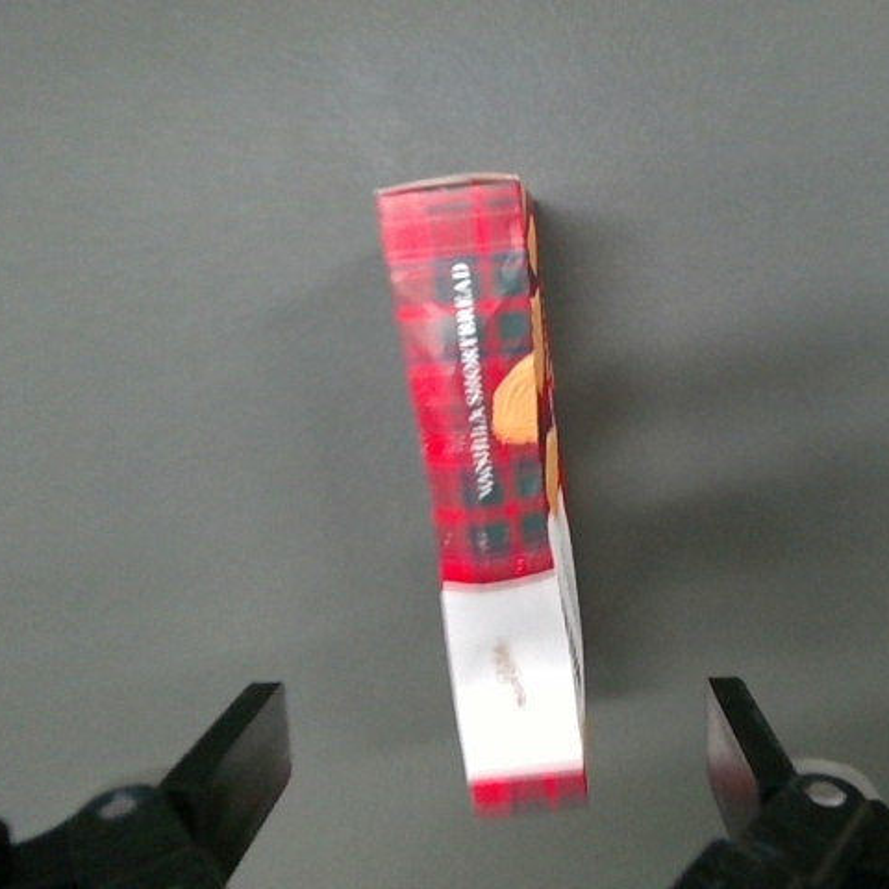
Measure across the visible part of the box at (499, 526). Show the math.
True span ≈ 20.5 cm
Edges: (450, 176), (539, 803)
Span in the image = √((539 − 450)² + (803 − 176)²) = 633 px
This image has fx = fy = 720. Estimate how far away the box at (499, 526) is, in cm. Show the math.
Distance = focal length × true span / span in the image = 720 × 20.5 / 633 = 23.3 cm
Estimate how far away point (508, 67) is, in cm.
28.3
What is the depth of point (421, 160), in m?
0.292
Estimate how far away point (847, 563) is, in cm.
33.5
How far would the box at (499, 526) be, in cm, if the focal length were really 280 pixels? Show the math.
Distance = focal length × true span / span in the image = 280 × 20.5 / 633 = 9.1 cm
